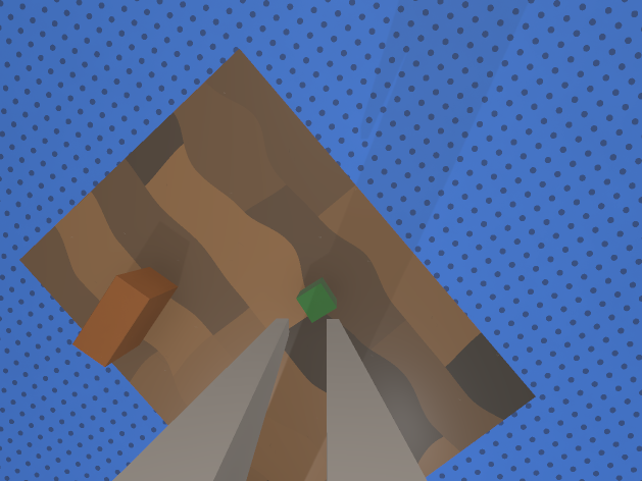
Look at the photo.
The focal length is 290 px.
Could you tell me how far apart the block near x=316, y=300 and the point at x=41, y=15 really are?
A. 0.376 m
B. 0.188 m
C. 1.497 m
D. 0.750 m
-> A
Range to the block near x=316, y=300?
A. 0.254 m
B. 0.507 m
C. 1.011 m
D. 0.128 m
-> A
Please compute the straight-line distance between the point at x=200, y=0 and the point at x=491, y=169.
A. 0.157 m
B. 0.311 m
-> B
